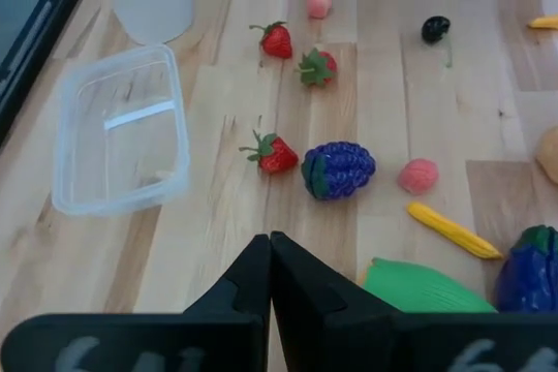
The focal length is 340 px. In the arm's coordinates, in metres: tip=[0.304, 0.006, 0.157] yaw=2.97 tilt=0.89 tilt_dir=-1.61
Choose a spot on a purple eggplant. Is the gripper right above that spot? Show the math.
Purple eggplant: at (527, 290)
Spot straight below the gripper: (286, 326)
Gap right in the image ≈ 0.151 m
Gap up in the image ≈ 0.012 m
Image right, in the arm's axes = (cos(yaw), sin(yaw)) = (cos(2.97), sin(2.97)) = (-0.985, 0.171)
Image up, in the arm's axes = (-sin(yaw), cos(yaw)) = (-0.171, -0.985)
Move = gap right × image right + gap up × image up = 0.151 × (-0.985, 0.171) + 0.012 × (-0.171, -0.985) = (-0.151, 0.014) m
Goal = tip + move = (0.304, 0.006) + (-0.151, 0.014) = (0.153, 0.020) m
Length of the move = √((-0.151)² + 0.014²) = 0.152 m
Lined up (within 0.02 m)? 0.152 ≥ 0.02, so no
